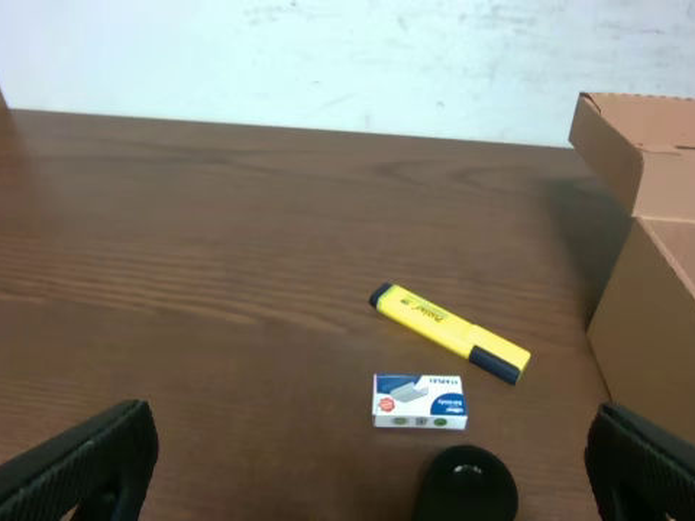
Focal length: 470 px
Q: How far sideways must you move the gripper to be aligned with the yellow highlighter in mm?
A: Right 70 mm
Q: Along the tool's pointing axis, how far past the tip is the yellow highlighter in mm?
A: About 180 mm
